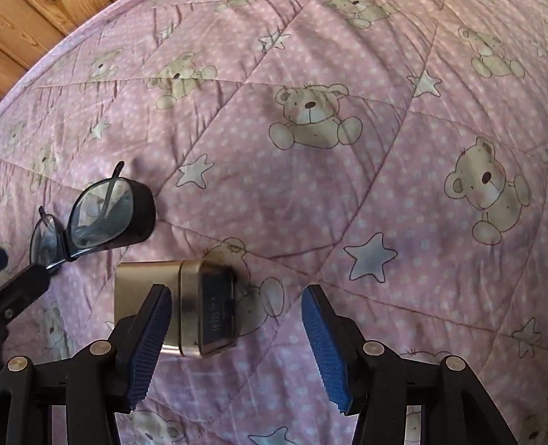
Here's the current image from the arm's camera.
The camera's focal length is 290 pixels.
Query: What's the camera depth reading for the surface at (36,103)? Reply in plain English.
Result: Measured from the camera, the surface at (36,103) is 287 millimeters away.
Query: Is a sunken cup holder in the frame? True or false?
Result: False.
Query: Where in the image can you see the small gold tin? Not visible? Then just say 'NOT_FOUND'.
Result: (185,304)
